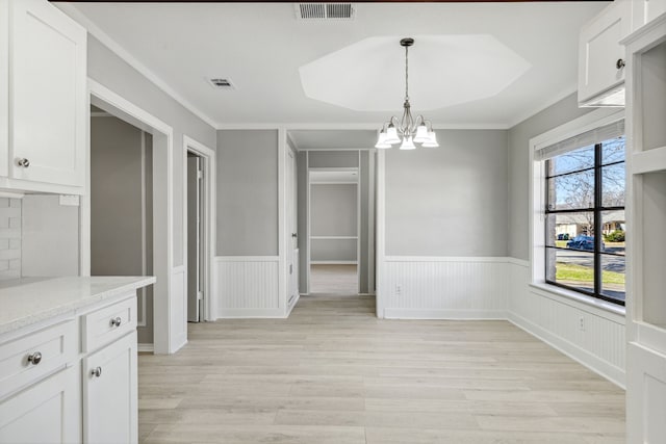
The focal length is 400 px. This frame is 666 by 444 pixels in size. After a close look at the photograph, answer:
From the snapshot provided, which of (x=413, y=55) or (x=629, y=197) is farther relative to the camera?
(x=413, y=55)

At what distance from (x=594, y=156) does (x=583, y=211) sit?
0.50m

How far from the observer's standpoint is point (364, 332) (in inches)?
173

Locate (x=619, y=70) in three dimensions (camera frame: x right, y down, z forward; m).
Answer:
(1.10, -0.58, 1.53)

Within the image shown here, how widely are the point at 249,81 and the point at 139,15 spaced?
3.88 feet

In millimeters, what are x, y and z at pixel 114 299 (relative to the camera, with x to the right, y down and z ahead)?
(-914, 327, 1683)

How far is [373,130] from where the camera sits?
198 inches

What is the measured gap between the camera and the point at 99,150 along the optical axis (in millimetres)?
3766

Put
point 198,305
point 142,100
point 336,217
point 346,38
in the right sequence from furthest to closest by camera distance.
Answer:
point 336,217 → point 198,305 → point 142,100 → point 346,38

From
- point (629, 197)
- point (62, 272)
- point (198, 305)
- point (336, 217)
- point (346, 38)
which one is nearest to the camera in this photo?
point (629, 197)

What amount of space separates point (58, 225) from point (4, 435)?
133cm

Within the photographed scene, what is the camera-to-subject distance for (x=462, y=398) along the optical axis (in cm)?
273

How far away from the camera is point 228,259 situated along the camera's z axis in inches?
198

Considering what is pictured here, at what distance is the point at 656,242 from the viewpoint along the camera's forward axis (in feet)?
4.01

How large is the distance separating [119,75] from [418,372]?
3160 millimetres

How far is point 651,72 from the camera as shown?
123cm

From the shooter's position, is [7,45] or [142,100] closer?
[7,45]

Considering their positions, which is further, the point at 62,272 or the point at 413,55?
the point at 413,55

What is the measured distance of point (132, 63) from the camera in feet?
9.81

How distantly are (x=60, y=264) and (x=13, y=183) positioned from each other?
778 mm

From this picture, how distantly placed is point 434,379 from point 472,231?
245cm

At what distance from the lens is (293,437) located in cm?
225

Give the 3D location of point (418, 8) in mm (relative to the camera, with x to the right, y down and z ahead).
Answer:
(498, -1238, 2328)
